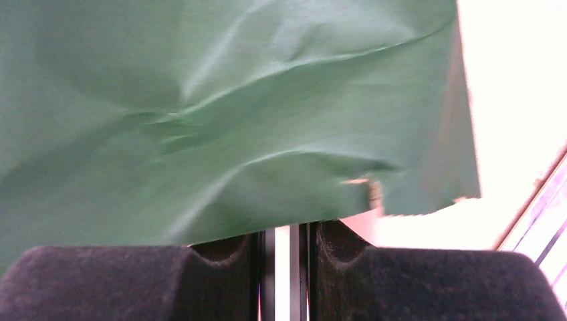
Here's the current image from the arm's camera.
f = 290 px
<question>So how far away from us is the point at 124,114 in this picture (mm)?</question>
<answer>About 209 mm from the camera.</answer>
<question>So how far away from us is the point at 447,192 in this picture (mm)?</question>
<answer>About 238 mm from the camera.</answer>
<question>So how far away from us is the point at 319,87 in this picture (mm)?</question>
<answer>About 209 mm from the camera.</answer>
